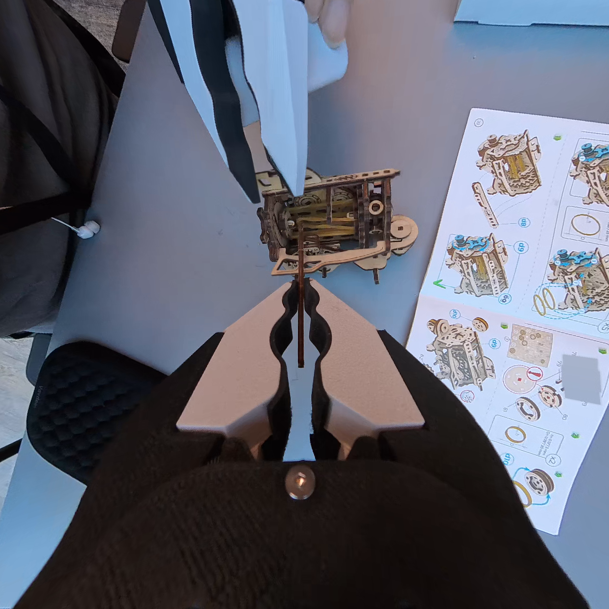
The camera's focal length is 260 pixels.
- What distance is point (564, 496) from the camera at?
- 19.2 cm
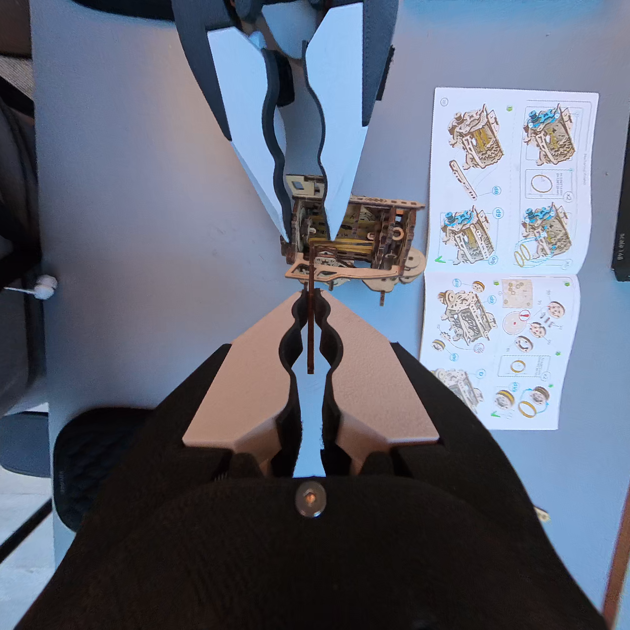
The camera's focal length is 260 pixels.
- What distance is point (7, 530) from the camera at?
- 103.6 cm
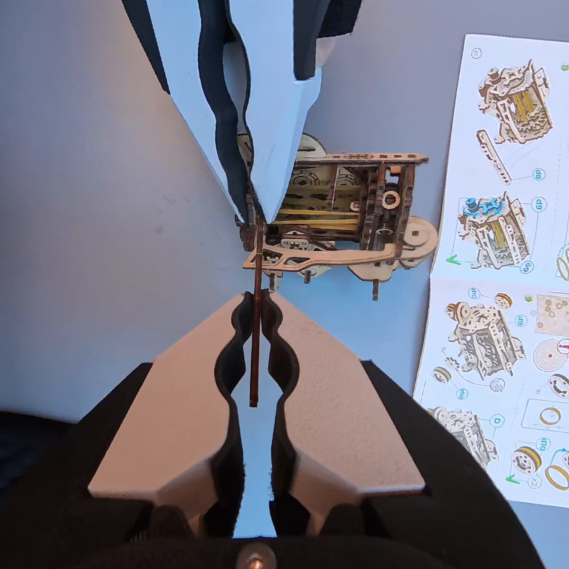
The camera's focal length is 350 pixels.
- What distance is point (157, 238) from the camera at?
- 24.1 cm
